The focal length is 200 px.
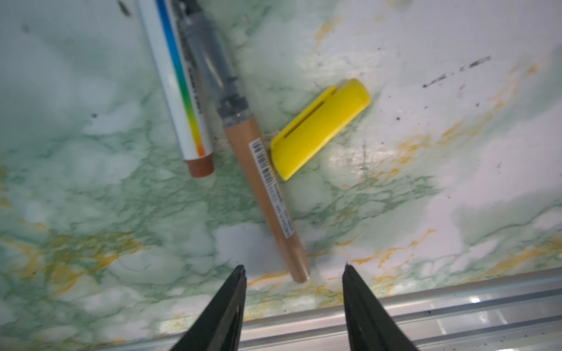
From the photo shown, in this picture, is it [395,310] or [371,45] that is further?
[395,310]

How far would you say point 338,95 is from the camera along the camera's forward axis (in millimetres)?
71

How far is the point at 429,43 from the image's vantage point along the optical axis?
73 millimetres

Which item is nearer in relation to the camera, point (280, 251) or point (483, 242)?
point (280, 251)

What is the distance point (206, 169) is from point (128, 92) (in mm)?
37

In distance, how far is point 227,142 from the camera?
7.9cm

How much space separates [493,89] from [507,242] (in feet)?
0.297

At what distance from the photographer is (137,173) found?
0.264 feet

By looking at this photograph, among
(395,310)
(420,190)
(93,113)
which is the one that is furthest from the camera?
(395,310)

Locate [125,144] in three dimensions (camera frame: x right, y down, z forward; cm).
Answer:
(-6.5, -0.6, 7.6)

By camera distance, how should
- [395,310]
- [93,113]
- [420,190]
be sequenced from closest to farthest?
[93,113] < [420,190] < [395,310]

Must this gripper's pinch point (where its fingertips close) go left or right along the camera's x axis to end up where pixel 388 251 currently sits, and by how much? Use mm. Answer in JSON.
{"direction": "right", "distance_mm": 53}

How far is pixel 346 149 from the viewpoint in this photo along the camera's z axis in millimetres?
85

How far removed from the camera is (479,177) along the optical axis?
3.80 inches

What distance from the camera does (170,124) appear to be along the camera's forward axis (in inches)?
2.95

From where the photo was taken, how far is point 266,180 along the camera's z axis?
75 mm

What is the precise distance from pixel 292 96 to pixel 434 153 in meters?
0.069

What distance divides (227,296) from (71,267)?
8.4cm

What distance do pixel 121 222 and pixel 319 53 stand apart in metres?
0.107

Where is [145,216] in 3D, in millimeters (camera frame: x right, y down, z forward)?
(-66, 23, 88)

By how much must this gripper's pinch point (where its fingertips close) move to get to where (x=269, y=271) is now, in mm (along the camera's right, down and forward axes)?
(-12, 4, 12)

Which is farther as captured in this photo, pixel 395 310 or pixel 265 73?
pixel 395 310

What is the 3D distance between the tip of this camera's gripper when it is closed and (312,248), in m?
0.017

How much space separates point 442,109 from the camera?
83 mm

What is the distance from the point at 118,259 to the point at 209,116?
82 millimetres

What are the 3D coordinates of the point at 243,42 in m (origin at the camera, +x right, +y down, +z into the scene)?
(-0.017, -0.039, 0.068)

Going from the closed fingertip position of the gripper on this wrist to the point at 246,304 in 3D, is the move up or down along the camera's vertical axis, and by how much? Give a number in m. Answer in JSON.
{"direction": "down", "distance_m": 0.026}
